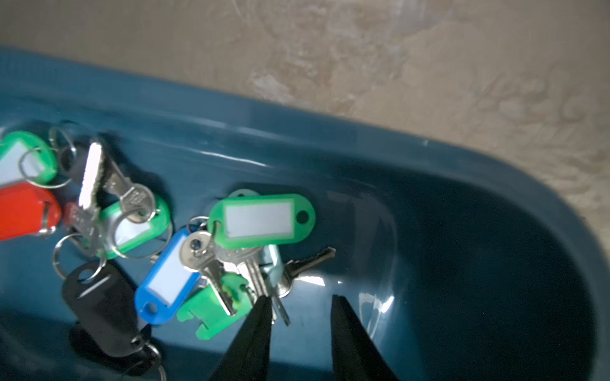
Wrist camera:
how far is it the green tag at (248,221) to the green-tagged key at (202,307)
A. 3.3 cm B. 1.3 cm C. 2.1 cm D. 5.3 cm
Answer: D
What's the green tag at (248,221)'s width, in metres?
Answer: 0.022 m
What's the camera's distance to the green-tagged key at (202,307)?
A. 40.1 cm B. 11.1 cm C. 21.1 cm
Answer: B
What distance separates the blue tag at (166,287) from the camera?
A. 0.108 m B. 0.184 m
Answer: A
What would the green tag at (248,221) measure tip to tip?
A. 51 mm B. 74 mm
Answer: A
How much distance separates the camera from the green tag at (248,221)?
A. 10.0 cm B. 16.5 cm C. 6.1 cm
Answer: A
